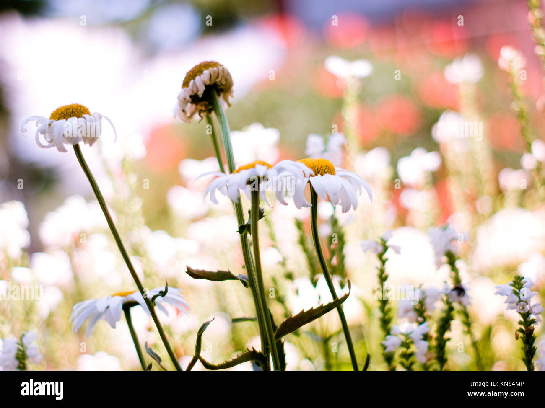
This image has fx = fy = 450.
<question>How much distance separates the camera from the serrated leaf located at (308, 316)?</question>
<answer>0.25 m</answer>
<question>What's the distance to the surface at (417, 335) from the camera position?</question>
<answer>0.33 m</answer>
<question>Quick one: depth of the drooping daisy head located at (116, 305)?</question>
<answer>0.29 m</answer>
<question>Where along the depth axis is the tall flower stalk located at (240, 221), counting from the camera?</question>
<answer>0.28 m</answer>
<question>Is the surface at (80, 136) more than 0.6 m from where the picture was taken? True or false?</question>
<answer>False</answer>
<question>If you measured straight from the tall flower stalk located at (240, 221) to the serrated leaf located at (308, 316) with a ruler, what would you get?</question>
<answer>0.07 m</answer>
